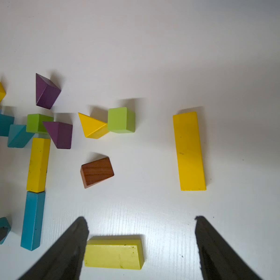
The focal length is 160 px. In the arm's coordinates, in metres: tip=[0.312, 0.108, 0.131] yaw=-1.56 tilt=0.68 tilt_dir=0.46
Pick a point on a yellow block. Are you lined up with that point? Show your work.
Yellow block: at (114, 253)
Spot straight below the gripper: (169, 190)
Gap right in the picture ≈ -0.075 m
Gap up in the picture ≈ -0.081 m
Picture right, in the arm's axes = (cos(yaw), sin(yaw)) = (cos(-1.56), sin(-1.56)) = (0.011, -1.000)
Picture up, in the arm's axes = (-sin(yaw), cos(yaw)) = (1.000, 0.011)
Move = gap right * picture right + gap up * picture up = -0.075 * (0.011, -1.000) + (-0.081) * (1.000, 0.011) = (-0.082, 0.074) m
Target = tip + move = (0.312, 0.108) + (-0.082, 0.074) = (0.230, 0.182) m
Length of the move = sqrt((-0.082)^2 + 0.074^2) = 0.110 m
Lined up (within 0.02 m)? 0.110 >= 0.02, so no
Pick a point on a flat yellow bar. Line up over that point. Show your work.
Flat yellow bar: at (189, 150)
Spot straight below the gripper: (169, 190)
Gap right in the picture ≈ 0.028 m
Gap up in the picture ≈ 0.050 m
Picture right, in the arm's axes = (cos(yaw), sin(yaw)) = (cos(-1.56), sin(-1.56)) = (0.011, -1.000)
Picture up, in the arm's axes = (-sin(yaw), cos(yaw)) = (1.000, 0.011)
Move = gap right * picture right + gap up * picture up = 0.028 * (0.011, -1.000) + 0.050 * (1.000, 0.011) = (0.050, -0.027) m
Target = tip + move = (0.312, 0.108) + (0.050, -0.027) = (0.362, 0.081) m
Length of the move = sqrt(0.050^2 + (-0.027)^2) = 0.057 m
Lined up already (within 0.02 m)? 0.057 >= 0.02, so no
